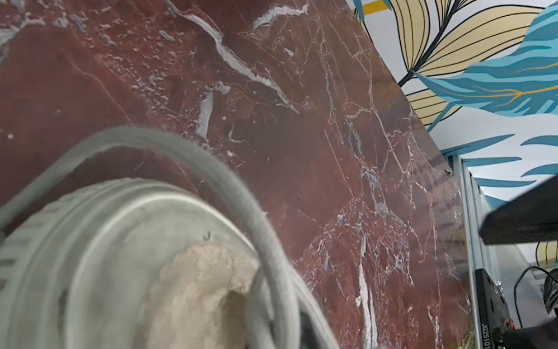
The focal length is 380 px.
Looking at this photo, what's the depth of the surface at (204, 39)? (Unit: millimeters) Somewhere near 242 millimeters.
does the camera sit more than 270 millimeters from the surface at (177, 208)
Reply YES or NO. NO
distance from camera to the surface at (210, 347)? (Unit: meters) Somewhere near 0.144 meters.
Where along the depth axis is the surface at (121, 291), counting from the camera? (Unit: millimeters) About 105 millimeters.
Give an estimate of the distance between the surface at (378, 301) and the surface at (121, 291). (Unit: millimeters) Straight line: 240 millimeters.
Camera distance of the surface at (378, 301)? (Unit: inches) I'd say 12.0 inches.
